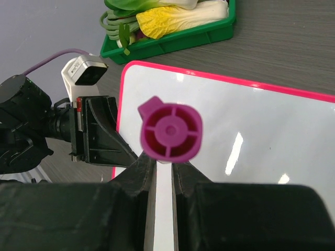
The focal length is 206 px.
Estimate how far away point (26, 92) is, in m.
0.29
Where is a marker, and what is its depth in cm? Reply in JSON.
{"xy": [170, 129], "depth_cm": 6.9}
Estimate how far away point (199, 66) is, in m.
0.48
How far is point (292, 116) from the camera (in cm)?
18.7
